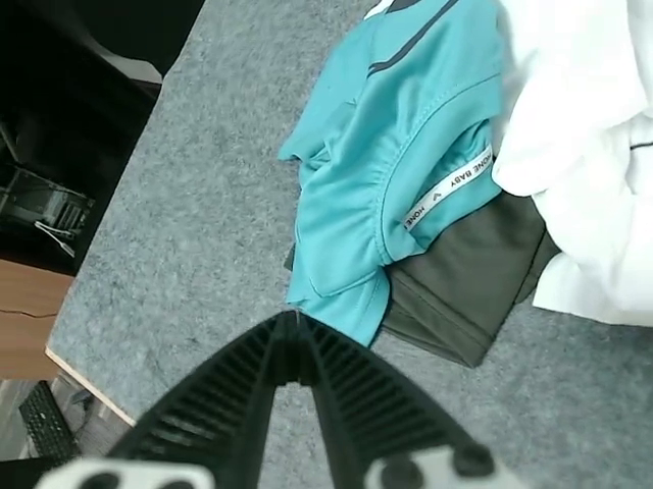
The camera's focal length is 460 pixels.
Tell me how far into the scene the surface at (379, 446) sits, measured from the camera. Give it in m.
0.081 m from the camera.
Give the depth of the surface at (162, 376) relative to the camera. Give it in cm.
36.2 cm from the camera.
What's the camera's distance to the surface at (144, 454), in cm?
It's roughly 7.9 cm from the lens.
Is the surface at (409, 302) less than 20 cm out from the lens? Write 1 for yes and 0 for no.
0
